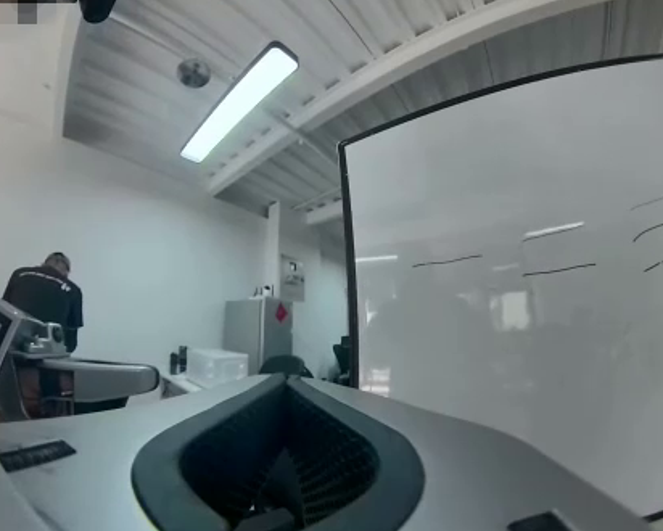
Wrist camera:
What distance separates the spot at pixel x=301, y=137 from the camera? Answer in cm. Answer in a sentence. The range from the camera to the spot at pixel x=301, y=137 is 190.7 centimetres.
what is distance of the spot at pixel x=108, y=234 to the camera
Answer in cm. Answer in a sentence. In camera coordinates, the spot at pixel x=108, y=234 has a depth of 169.9 centimetres.
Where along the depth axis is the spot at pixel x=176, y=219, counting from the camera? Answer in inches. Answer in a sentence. The range from the camera to the spot at pixel x=176, y=219 is 90.9 inches.
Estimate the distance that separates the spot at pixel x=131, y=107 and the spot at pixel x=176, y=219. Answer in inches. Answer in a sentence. The real-world distance between the spot at pixel x=131, y=107 and the spot at pixel x=176, y=219 is approximately 49.7 inches.
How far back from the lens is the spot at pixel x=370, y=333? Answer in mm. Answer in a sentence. Measured from the camera, the spot at pixel x=370, y=333 is 503 millimetres away.
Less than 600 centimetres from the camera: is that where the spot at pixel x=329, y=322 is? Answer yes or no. Yes
